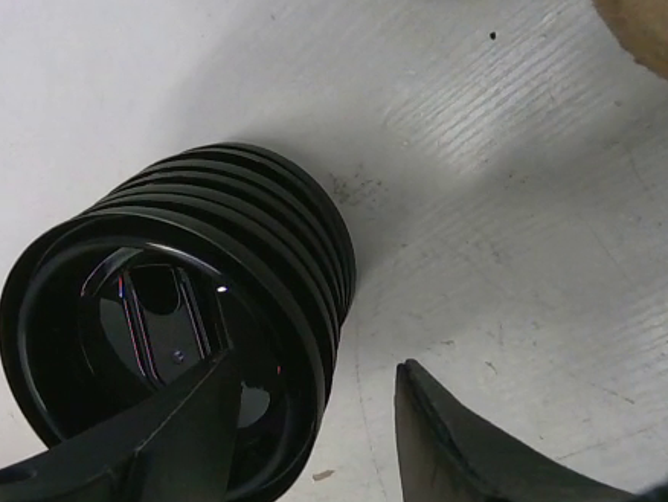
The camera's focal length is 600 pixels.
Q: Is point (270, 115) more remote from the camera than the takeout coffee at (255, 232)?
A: yes
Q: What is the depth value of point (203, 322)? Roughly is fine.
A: 16 centimeters
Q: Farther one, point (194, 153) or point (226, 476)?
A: point (194, 153)
